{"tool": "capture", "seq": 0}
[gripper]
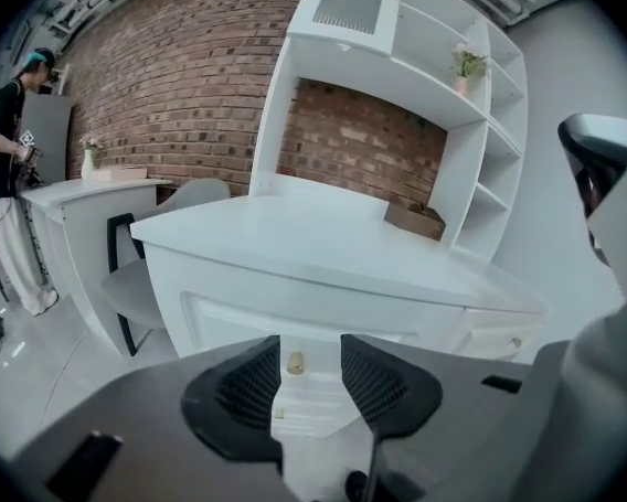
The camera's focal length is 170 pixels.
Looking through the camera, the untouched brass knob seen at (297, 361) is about 0.179m away.
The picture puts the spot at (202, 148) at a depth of 0.652m.
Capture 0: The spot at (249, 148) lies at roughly 0.669m from the camera.
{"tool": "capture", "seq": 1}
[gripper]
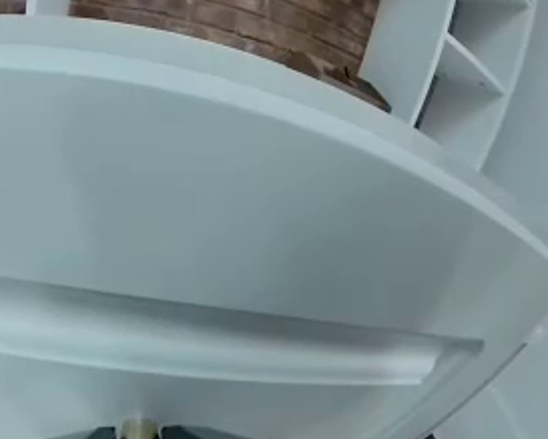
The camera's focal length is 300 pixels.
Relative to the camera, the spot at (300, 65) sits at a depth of 0.709m.
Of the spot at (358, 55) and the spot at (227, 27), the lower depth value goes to the spot at (227, 27).
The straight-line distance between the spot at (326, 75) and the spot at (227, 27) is 0.293m.
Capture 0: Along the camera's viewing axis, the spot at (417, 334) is 0.177m out.
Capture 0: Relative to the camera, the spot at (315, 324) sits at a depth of 0.173m.
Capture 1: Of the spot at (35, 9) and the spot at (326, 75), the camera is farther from the spot at (326, 75).
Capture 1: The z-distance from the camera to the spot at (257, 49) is 0.787m.
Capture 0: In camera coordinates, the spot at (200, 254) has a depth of 0.138m.
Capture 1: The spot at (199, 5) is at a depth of 0.685m.
